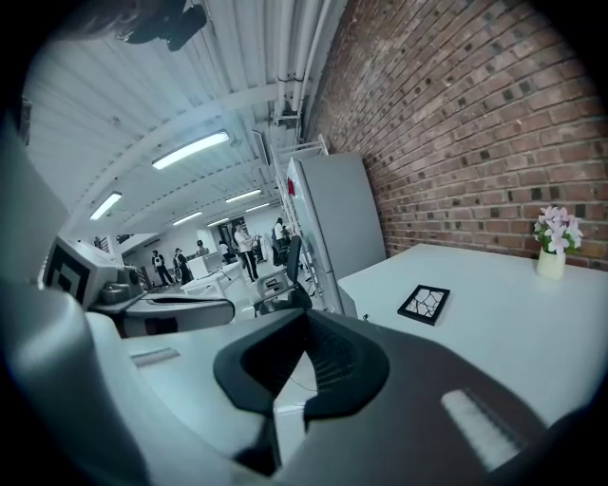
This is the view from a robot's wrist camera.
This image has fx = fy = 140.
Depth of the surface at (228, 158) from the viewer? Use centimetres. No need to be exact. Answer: ~255 cm.
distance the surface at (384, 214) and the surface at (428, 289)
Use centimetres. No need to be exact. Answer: ~80 cm.
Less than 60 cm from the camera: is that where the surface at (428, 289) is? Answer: Yes.
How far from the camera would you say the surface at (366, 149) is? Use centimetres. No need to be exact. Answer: ~97 cm.
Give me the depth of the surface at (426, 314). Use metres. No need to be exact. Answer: ~0.29 m.
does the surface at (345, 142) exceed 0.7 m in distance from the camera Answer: Yes.
